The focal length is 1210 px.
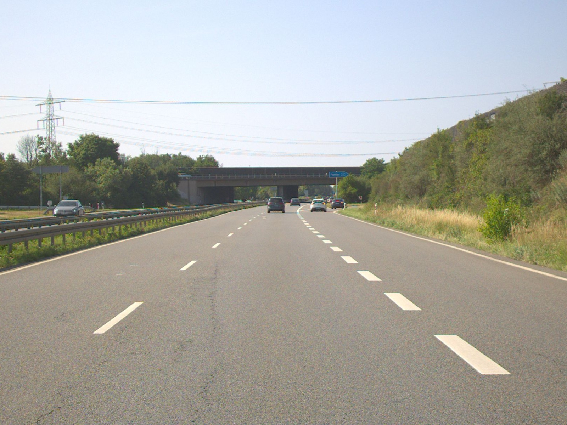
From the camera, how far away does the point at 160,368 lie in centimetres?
1102

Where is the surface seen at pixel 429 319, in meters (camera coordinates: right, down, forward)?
(1.86, 1.36, 15.42)

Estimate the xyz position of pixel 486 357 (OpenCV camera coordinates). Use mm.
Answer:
(1965, 1396, 11734)

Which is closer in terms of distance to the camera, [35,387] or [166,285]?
[35,387]

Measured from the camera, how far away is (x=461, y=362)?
11.5 metres

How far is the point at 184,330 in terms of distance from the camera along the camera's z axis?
46.3ft

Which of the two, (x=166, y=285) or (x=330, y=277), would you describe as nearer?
(x=166, y=285)

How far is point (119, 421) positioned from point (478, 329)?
693cm

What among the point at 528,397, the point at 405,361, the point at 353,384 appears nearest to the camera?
the point at 528,397

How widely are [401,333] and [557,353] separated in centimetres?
233

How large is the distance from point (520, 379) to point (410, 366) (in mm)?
1085

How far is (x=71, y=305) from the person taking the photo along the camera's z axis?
687 inches

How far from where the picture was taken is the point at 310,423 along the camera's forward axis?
8.24m

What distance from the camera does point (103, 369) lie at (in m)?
10.8

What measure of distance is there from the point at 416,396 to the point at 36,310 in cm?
844

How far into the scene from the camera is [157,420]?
27.6 ft

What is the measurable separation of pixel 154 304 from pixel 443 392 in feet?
28.0

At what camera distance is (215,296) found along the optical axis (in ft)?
62.7

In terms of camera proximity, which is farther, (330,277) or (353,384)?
(330,277)

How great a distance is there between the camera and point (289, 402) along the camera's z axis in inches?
357

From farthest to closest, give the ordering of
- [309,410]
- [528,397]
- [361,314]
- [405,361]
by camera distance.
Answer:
[361,314], [405,361], [528,397], [309,410]

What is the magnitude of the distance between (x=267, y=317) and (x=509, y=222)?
20.0 metres

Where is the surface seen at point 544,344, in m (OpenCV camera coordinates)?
(2.77, 1.39, 12.84)
